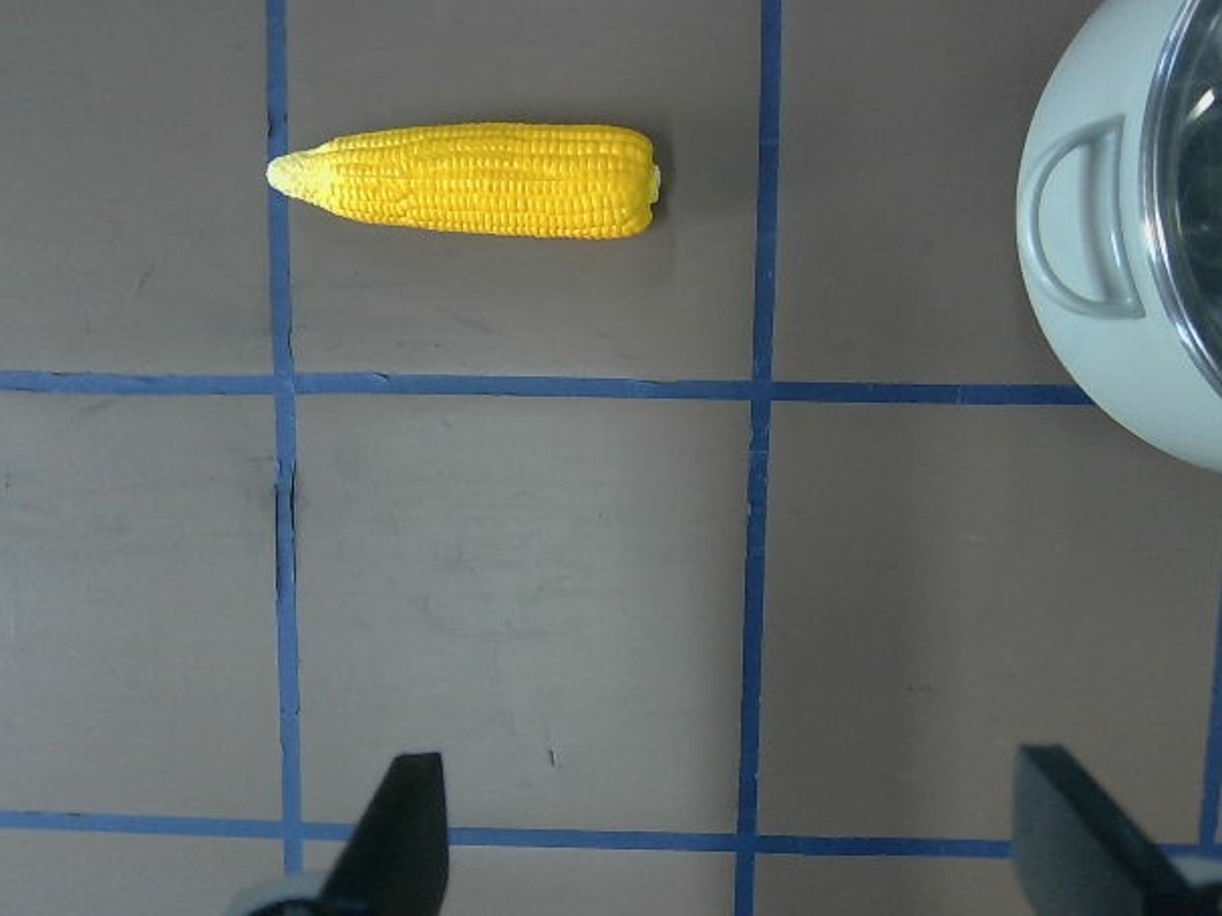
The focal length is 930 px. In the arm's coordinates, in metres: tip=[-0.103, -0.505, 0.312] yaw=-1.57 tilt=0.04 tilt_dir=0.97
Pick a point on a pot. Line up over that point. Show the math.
Pot: at (1152, 202)
Where the gripper would land: (693, 497)
Gap right in the picture ≈ 0.156 m
Gap up in the picture ≈ 0.123 m
Picture right, in the arm's axes = (cos(yaw), sin(yaw)) = (cos(-1.57), sin(-1.57)) = (0.001, -1.000)
Picture up, in the arm's axes = (-sin(yaw), cos(yaw)) = (1.000, 0.001)
Move = gap right × picture right + gap up × picture up = 0.156 × (0.001, -1.000) + 0.123 × (1.000, 0.001) = (0.123, -0.156) m
New position = tip + move = (-0.103, -0.505) + (0.123, -0.156) = (0.020, -0.661) m
Length of the move = √(0.123² + (-0.156)²) = 0.199 m
Lined up to begin with (within 0.02 m)? 0.199 ≥ 0.02, so no
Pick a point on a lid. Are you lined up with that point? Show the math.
Lid: at (1210, 111)
Where the gripper would land: (693, 497)
Gap right in the picture ≈ 0.225 m
Gap up in the picture ≈ 0.176 m
Picture right, in the arm's axes = (cos(yaw), sin(yaw)) = (cos(-1.57), sin(-1.57)) = (0.001, -1.000)
Picture up, in the arm's axes = (-sin(yaw), cos(yaw)) = (1.000, 0.001)
Move = gap right × picture right + gap up × picture up = 0.225 × (0.001, -1.000) + 0.176 × (1.000, 0.001) = (0.176, -0.225) m
New position = tip + move = (-0.103, -0.505) + (0.176, -0.225) = (0.073, -0.730) m
Length of the move = √(0.176² + (-0.225)²) = 0.286 m
Lined up (within 0.02 m)? 0.286 ≥ 0.02, so no
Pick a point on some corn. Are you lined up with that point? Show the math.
Corn: at (486, 180)
Where the gripper would land: (693, 497)
Gap right in the picture ≈ -0.093 m
Gap up in the picture ≈ 0.150 m
Picture right, in the arm's axes = (cos(yaw), sin(yaw)) = (cos(-1.57), sin(-1.57)) = (0.001, -1.000)
Picture up, in the arm's axes = (-sin(yaw), cos(yaw)) = (1.000, 0.001)
Move = gap right × picture right + gap up × picture up = -0.093 × (0.001, -1.000) + 0.150 × (1.000, 0.001) = (0.150, 0.093) m
New position = tip + move = (-0.103, -0.505) + (0.150, 0.093) = (0.047, -0.412) m
Length of the move = √(0.150² + 0.093²) = 0.176 m
Lined up (within 0.02 m)? 0.176 ≥ 0.02, so no
